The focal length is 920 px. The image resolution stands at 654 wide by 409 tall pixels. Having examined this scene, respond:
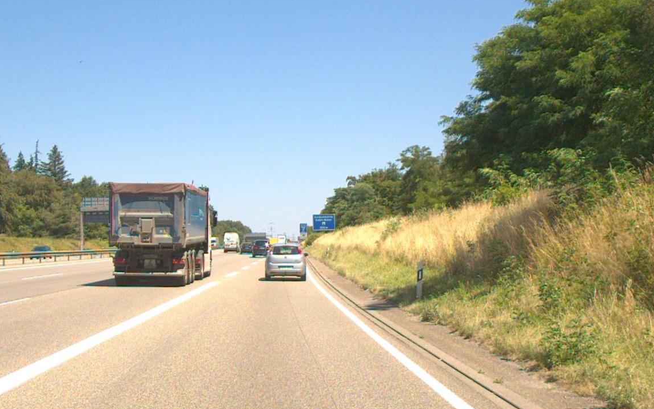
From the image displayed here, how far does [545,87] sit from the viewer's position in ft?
132

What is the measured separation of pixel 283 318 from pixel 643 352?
9061 mm

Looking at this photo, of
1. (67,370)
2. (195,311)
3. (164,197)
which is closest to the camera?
(67,370)

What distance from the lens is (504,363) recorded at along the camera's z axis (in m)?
11.8

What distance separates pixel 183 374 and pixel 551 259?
31.3ft

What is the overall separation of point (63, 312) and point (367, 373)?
10186mm

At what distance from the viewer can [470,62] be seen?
144ft

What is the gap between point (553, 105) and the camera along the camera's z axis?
37006mm

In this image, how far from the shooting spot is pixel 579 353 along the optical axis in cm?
1093

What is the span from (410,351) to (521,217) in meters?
9.80

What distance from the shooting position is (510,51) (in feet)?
146

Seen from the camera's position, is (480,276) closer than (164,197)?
Yes

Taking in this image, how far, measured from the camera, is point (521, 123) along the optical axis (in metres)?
39.2

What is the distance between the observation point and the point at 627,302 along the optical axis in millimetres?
12351

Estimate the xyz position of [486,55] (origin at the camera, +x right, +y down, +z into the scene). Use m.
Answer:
(7.44, -6.64, 43.82)

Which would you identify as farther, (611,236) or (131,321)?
(131,321)

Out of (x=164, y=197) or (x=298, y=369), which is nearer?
(x=298, y=369)

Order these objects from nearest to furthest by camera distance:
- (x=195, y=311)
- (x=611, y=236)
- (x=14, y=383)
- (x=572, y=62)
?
(x=14, y=383) < (x=611, y=236) < (x=195, y=311) < (x=572, y=62)

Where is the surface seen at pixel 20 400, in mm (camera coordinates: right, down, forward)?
(-2901, 1764, 8571)

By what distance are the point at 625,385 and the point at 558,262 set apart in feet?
25.2

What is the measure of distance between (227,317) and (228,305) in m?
3.41

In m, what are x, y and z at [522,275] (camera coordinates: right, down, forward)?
(3.52, 1.22, 16.84)

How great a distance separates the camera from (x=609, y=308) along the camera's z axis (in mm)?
12939
